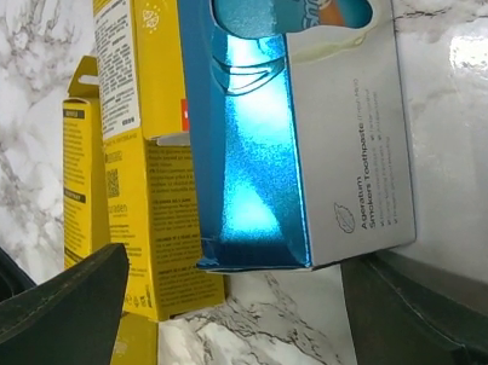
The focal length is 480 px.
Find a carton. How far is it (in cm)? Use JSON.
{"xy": [298, 135], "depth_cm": 11.4}
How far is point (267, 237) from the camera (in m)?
0.12
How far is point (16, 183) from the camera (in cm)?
40.7
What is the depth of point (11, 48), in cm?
39.2
